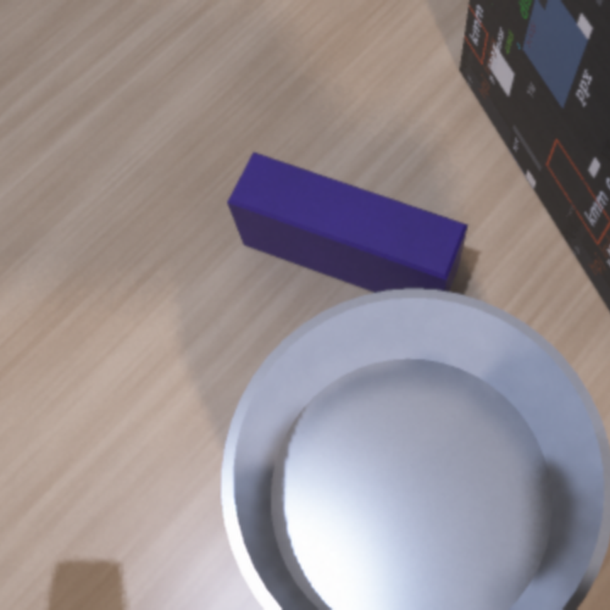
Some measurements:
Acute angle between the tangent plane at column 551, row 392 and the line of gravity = 3 degrees
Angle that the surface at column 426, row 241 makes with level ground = 0 degrees
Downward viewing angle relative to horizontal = 68 degrees
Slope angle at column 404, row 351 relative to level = 80 degrees
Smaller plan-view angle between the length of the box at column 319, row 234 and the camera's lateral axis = 23 degrees
